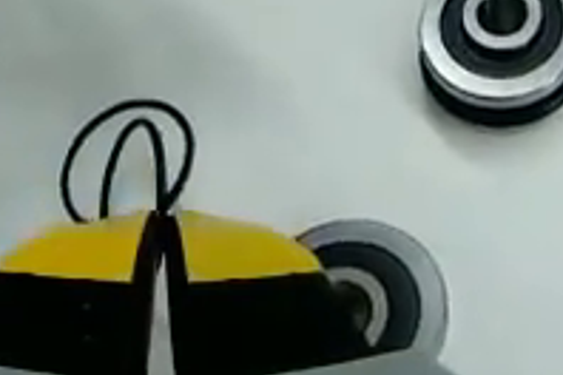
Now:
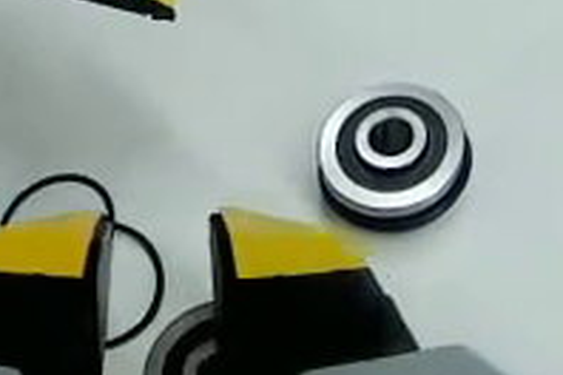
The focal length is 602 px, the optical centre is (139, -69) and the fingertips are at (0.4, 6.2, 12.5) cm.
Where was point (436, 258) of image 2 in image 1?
out of view
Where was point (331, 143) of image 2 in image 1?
[434, 29]
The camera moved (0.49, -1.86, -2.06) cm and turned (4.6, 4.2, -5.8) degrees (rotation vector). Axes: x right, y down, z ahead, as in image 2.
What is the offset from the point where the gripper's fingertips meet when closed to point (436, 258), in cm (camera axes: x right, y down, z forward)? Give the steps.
Same point in image 1: out of view, so can't triangulate
Depth by eye: about 13.0 cm
Right of the camera: about 8.0 cm
Down from the camera: about 8.8 cm
From the fingertips = (right, down, depth) - fingertips = (8.0, 8.8, 13.0) - (0.4, 6.2, 12.5) = (7.6, 2.6, 0.5) cm
Would closing now pinch that exact spot? no
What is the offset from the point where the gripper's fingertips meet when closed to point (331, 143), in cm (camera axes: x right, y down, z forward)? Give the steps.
Same point in image 1: (434, 29)
Lens distortion: too large to triangulate
Depth by eye: about 15.4 cm
Right of the camera: about 5.3 cm
Down from the camera: about 5.9 cm
From the fingertips = (right, down, depth) - fingertips = (5.3, 5.9, 15.4) - (0.4, 6.2, 12.5) = (4.9, -0.3, 2.9) cm
Would closing now pinch that exact spot? no
